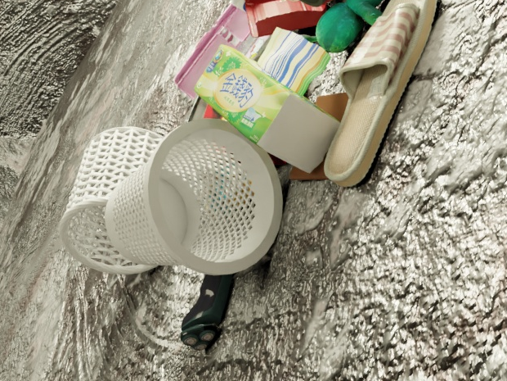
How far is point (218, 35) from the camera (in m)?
1.35
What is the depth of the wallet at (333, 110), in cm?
96.6
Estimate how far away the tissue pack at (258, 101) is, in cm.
96.7
